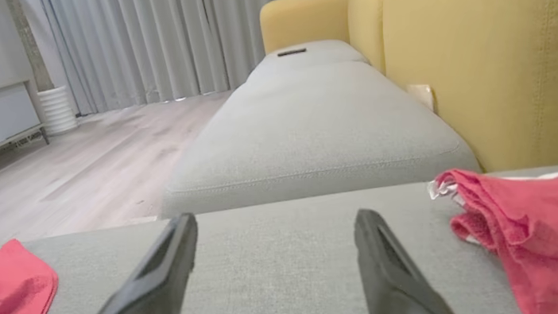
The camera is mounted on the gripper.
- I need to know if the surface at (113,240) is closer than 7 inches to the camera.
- No.
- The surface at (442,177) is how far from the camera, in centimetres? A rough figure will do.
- Its depth is about 35 centimetres.
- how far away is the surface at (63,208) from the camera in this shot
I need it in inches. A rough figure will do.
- That's 64 inches.
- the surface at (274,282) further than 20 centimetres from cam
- Yes.
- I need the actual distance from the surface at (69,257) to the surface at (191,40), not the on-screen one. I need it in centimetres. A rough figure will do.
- About 354 centimetres, straight-line.
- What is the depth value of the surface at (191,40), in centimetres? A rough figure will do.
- The surface at (191,40) sits about 371 centimetres away.
